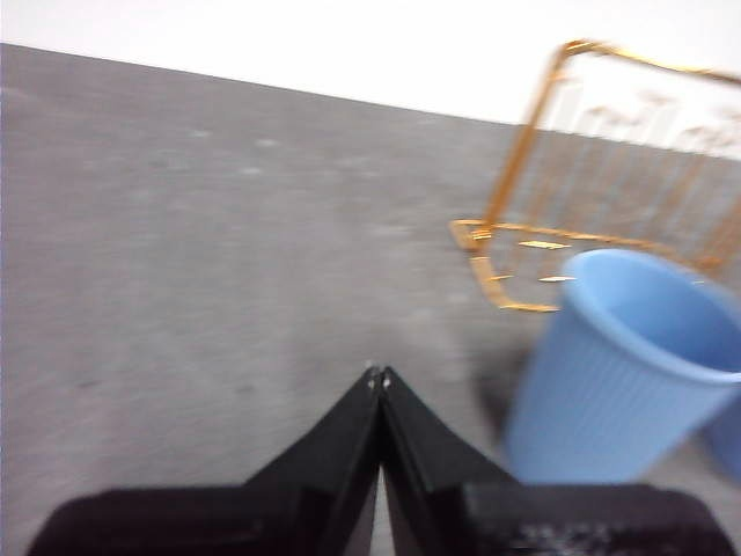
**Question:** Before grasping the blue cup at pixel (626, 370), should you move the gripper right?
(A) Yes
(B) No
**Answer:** A

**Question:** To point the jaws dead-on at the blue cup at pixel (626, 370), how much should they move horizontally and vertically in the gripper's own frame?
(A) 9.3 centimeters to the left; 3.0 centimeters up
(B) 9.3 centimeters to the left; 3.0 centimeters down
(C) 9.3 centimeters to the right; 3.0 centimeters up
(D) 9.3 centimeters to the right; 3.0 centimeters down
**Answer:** D

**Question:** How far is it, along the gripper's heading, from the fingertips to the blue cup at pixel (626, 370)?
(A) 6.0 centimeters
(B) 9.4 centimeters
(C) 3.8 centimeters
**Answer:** A

